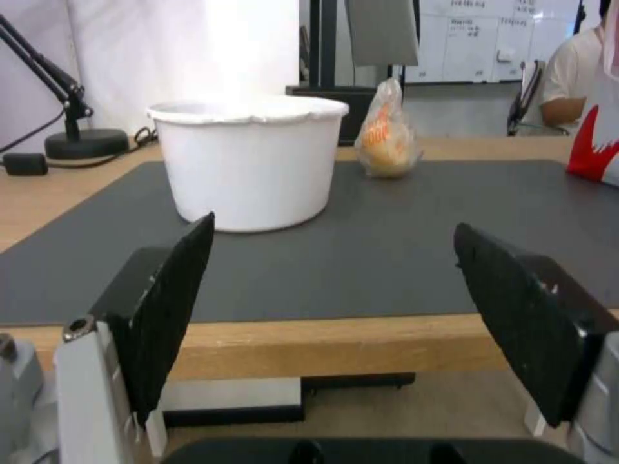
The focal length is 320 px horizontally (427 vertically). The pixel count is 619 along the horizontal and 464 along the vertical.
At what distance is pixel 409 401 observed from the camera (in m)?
1.22

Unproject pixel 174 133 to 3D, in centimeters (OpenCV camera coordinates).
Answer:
(-12.8, -7.0, 29.9)

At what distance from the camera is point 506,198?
43.5 centimetres

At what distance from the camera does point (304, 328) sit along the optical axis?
0.23m

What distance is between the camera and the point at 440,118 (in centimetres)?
300.6

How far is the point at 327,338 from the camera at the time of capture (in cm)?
22.0

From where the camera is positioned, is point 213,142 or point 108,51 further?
point 108,51

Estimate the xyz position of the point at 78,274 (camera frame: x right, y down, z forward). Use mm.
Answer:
(-198, 28, 266)

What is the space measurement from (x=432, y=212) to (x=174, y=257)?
35.4cm

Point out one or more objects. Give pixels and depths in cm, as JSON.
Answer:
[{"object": "small bag", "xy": [387, 133], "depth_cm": 45.7}, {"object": "bowl", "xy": [248, 162], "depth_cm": 29.9}]

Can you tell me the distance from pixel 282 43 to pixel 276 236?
568 millimetres

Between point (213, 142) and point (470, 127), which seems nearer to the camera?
point (213, 142)

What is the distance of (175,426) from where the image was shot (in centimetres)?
112.0

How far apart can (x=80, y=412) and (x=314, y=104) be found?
0.42m

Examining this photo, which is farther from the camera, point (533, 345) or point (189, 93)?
point (189, 93)

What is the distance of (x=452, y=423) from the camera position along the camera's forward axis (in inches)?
45.34

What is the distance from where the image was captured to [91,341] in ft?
0.23

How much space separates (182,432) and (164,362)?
3.953ft
